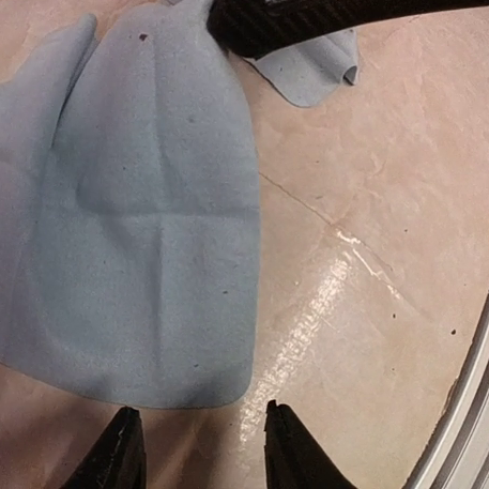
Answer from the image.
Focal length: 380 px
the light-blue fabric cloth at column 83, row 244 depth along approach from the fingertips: 47 mm.
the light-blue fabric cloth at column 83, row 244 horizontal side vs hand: Left.
